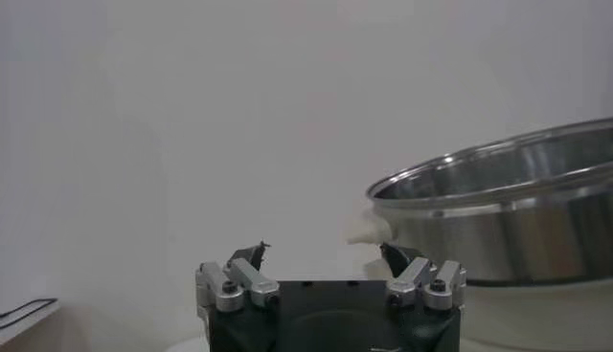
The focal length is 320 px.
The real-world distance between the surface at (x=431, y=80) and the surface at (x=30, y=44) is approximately 75.8 centimeters.
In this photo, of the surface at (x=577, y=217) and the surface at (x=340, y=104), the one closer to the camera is the surface at (x=577, y=217).
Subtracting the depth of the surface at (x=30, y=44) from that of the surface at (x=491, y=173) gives -13.6 centimeters.
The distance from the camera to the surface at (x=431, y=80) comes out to 62.9 centimeters.
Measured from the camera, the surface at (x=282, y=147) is 62.3 centimeters away.
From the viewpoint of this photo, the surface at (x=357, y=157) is 63.6 centimeters away.
